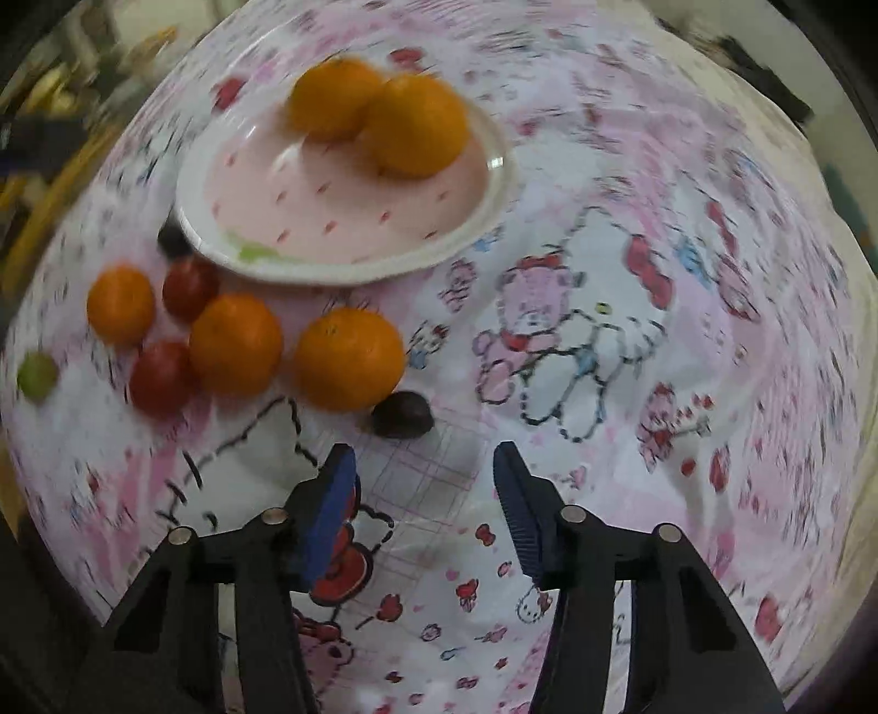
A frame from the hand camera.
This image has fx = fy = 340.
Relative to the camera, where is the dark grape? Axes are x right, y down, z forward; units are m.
-0.010, 0.019, 0.130
